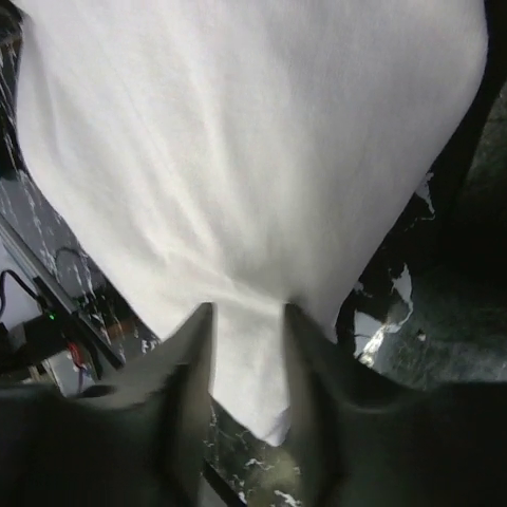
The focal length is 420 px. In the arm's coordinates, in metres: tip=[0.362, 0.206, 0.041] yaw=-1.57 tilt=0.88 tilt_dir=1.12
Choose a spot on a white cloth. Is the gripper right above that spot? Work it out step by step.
White cloth: at (230, 150)
Spot straight below the gripper: (261, 304)
Error right in the picture ≈ -0.014 m
Error up in the picture ≈ 0.054 m
Picture right, in the arm's axes = (cos(yaw), sin(yaw)) = (cos(-1.57), sin(-1.57)) = (0.001, -1.000)
Picture up, in the arm's axes = (-sin(yaw), cos(yaw)) = (1.000, 0.001)
Move = error right × picture right + error up × picture up = -0.014 × (0.001, -1.000) + 0.054 × (1.000, 0.001) = (0.054, 0.014) m
Target = tip + move = (0.362, 0.206) + (0.054, 0.014) = (0.416, 0.220) m
Distance to move = √(0.054² + 0.014²) = 0.056 m
Lined up (within 0.02 m)? 0.056 ≥ 0.02, so no
